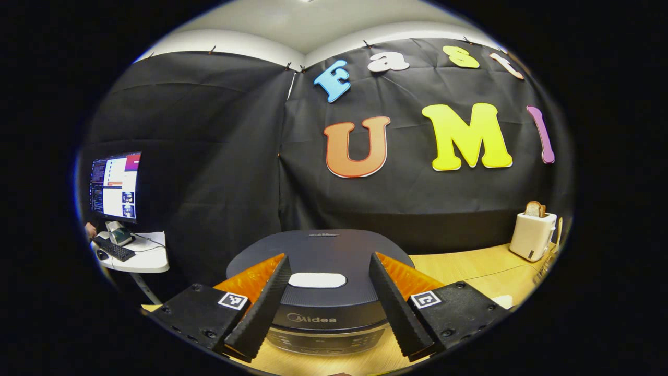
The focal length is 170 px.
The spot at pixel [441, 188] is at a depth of 48 cm.
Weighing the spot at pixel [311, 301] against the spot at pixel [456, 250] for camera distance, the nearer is the spot at pixel [311, 301].
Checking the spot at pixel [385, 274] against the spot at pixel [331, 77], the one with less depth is the spot at pixel [385, 274].
